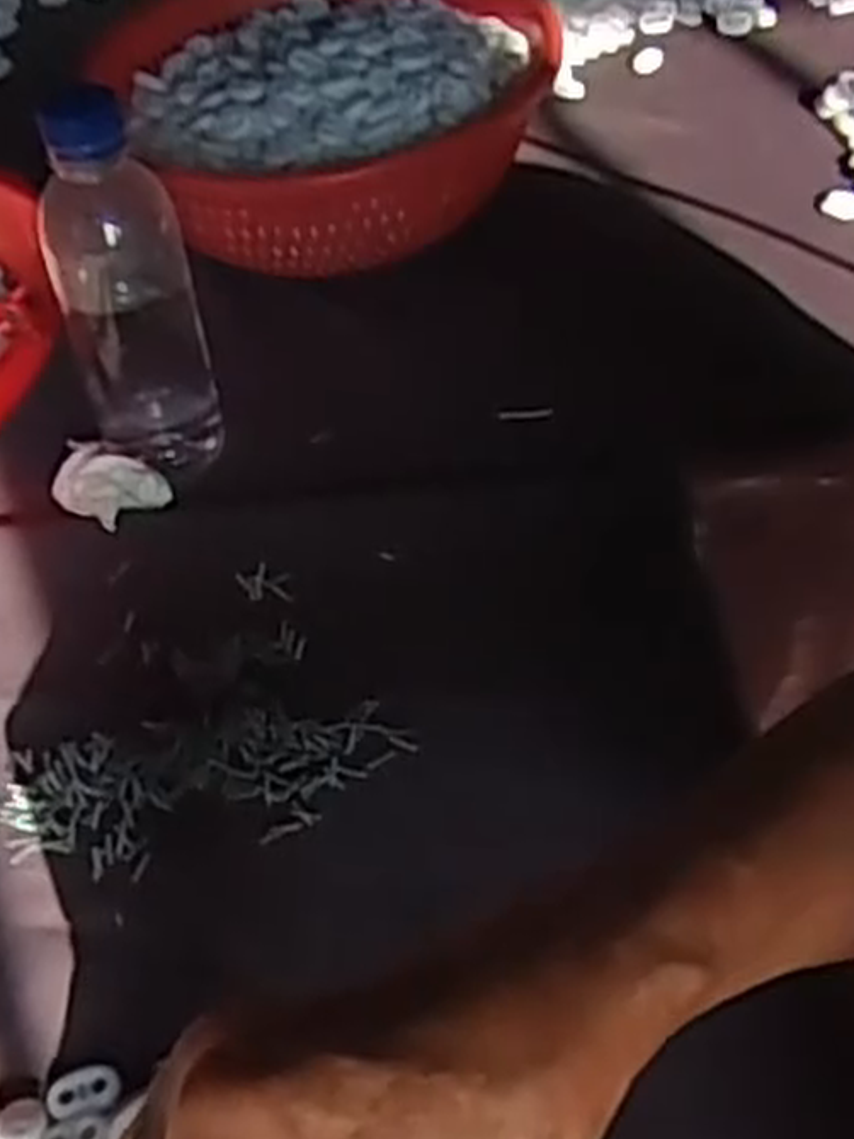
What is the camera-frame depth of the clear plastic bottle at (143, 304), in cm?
58.9
